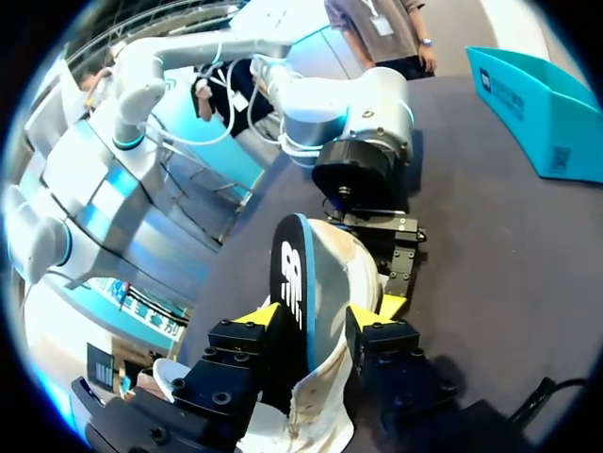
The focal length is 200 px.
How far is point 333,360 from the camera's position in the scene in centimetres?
10.0

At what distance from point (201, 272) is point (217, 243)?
21.3 cm

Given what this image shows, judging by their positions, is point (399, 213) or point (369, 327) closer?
point (369, 327)

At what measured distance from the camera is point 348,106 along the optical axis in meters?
0.255

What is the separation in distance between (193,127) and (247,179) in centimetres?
103.2

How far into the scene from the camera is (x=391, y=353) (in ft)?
0.228

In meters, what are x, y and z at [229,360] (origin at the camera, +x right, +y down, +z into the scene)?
(-0.035, 0.053, 0.064)

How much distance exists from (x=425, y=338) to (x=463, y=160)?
0.263 meters

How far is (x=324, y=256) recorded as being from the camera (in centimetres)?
13.0

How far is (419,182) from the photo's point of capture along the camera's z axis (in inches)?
10.20

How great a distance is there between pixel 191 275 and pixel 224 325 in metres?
0.693

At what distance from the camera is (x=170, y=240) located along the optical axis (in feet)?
1.867

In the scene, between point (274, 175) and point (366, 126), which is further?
point (274, 175)

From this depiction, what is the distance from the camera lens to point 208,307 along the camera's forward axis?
13.62 inches

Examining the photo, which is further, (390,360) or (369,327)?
(369,327)

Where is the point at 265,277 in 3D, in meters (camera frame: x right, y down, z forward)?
(-0.080, 0.074, 0.311)

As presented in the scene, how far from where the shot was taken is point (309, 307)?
10.2 centimetres

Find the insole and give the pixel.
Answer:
[286,275]
